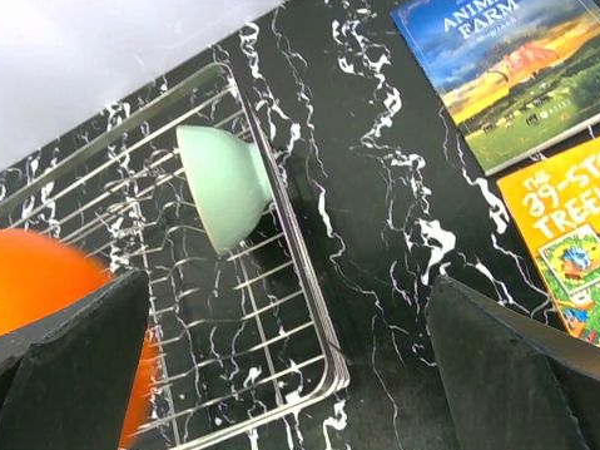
(1) Is 'go right' good advice for getting the gripper to the blue book, judging by the camera view?
Solution: yes
(2) Moving the blue book which way, left or right, would make it more off-centre in the picture?
Solution: right
